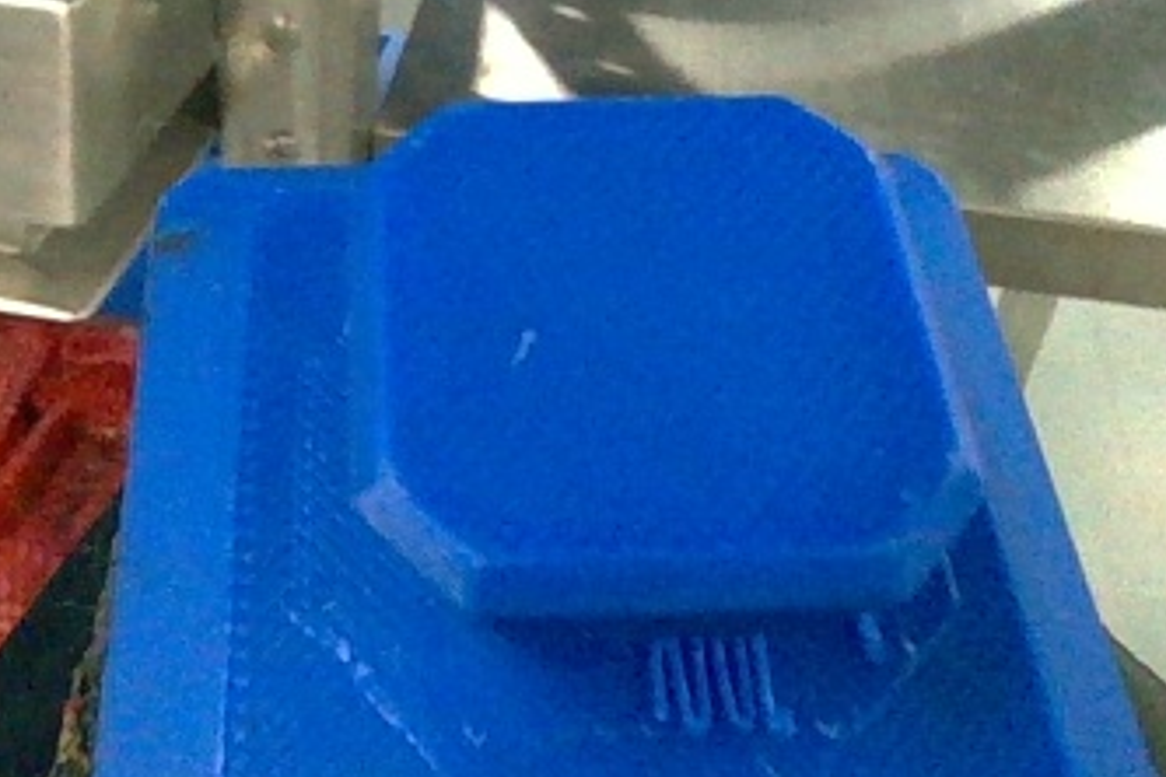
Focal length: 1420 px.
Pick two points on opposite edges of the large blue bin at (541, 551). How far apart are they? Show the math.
Real span ≈ 4.6 cm
Edges: (120, 551), (1069, 551)
Span in pixels = 1069 - 120 = 949 px
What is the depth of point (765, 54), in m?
0.654
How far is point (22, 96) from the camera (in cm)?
38.5
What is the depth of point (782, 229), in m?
0.069
